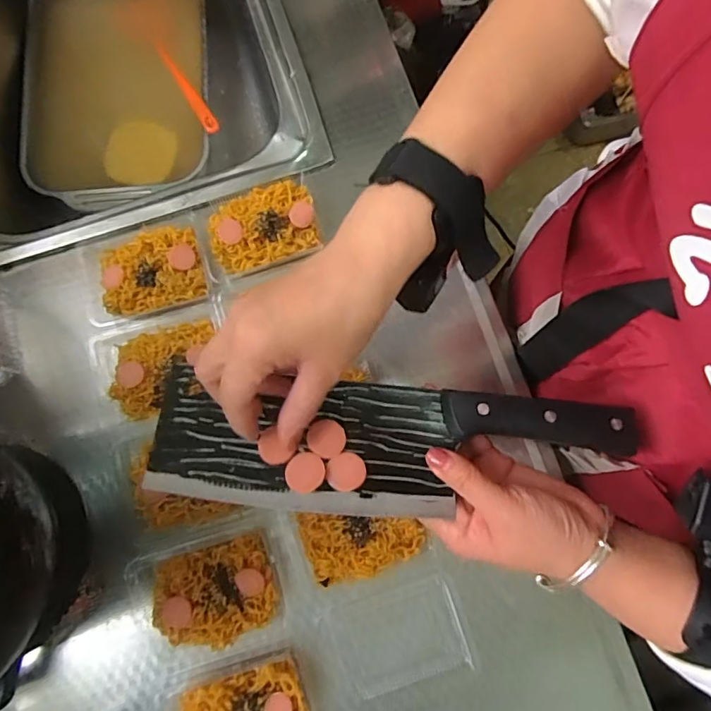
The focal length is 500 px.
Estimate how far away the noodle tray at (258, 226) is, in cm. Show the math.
Opposite edges: (209, 243), (314, 209)
Real span: about 10.3 cm
Apparent span = sqrt((314 - 209)^2 + (243 - 209)^2) = 110 px
Distance from the camera = focal length * real span / apparent span = 500 * 10.3 / 110 = 46.8 cm
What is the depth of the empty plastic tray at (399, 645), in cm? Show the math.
Opposite edges: (333, 670), (463, 629)
Real span: about 11.1 cm
Apparent span = sqrt((463 - 333)^2 + (670 - 629)^2) = 136 px
Distance from the camera = focal length * real span / apparent span = 500 * 11.1 / 136 = 40.8 cm
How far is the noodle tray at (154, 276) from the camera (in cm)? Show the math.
Opposite edges: (99, 284), (201, 257)
Real span: about 9.8 cm
Apparent span = sqrt((201 - 99)^2 + (284 - 257)^2) = 106 px
Distance from the camera = focal length * real span / apparent span = 500 * 9.8 / 106 = 46.2 cm
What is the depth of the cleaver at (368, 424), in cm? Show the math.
Opposite edges: (160, 403), (633, 454)
Real span: about 28.5 cm
Apparent span = sqrt((633 - 160)^2 + (454 - 403)^2) = 476 px
Distance from the camera = focal length * real span / apparent span = 500 * 28.5 / 476 = 29.9 cm
